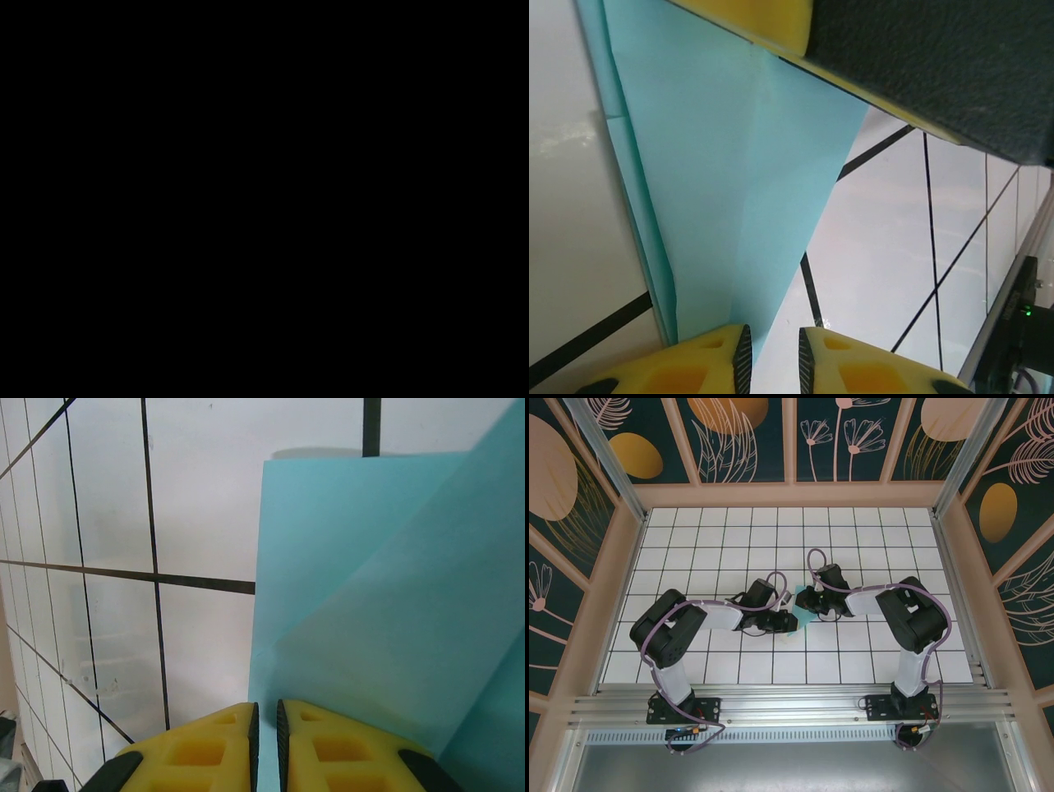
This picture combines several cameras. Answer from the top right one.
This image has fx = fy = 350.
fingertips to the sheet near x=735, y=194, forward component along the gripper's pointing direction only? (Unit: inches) 0.6 inches
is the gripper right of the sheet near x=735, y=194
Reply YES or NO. YES
